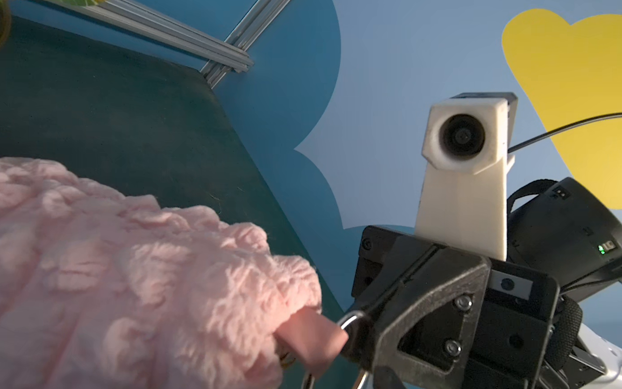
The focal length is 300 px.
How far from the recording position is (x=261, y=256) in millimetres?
108

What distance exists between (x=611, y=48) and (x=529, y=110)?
0.13 m

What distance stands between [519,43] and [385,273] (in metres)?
0.56

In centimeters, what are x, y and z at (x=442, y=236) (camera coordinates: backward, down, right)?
(-17.1, 2.3, 7.5)

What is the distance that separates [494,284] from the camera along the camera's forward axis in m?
0.16

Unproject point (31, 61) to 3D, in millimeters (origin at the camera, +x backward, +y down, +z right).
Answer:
(-366, -151, -338)

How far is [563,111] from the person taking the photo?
1.653ft

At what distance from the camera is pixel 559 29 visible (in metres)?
0.49

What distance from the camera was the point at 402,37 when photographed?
1.900 ft

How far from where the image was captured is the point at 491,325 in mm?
153

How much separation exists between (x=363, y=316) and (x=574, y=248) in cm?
17.5

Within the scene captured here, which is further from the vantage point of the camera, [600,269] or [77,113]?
[77,113]

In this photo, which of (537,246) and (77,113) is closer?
(537,246)

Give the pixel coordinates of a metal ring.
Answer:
(343, 319)

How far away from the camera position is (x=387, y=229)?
0.18 m

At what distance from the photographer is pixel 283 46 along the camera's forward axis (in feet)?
2.19

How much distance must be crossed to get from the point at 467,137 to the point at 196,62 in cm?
62.9

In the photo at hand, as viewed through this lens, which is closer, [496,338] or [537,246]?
[496,338]
